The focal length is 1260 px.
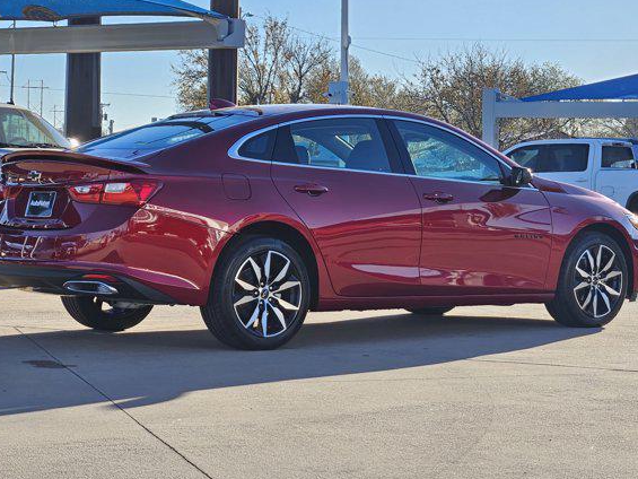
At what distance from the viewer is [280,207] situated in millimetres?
7791

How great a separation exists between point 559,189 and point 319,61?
59280mm

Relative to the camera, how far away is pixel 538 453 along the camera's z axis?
5232mm

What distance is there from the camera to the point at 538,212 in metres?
9.27

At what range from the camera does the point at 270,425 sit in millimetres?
5669

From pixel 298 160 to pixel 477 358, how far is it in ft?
5.54

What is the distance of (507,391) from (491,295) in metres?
2.44

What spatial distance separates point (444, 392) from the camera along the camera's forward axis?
21.5 ft

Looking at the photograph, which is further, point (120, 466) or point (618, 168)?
point (618, 168)

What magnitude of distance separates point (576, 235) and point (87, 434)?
5.13 m

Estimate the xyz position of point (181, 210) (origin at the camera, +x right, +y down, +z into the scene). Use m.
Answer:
(-0.81, -0.17, 7.42)

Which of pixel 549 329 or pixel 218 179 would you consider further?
pixel 549 329

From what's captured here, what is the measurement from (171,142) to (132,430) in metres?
2.73

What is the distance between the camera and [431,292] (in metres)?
8.65

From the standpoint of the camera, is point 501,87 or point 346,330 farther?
point 501,87

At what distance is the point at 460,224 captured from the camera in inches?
345

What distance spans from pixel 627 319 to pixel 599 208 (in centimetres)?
117

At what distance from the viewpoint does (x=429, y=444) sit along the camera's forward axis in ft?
17.6

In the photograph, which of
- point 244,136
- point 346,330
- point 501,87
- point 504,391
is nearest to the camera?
point 504,391

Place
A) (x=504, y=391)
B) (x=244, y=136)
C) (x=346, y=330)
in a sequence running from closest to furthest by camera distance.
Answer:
(x=504, y=391) → (x=244, y=136) → (x=346, y=330)

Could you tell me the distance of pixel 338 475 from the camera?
4823 mm

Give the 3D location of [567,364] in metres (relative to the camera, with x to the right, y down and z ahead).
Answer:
(1.49, 0.75, 7.60)

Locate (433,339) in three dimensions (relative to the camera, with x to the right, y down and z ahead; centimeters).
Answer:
(79, 69, 876)
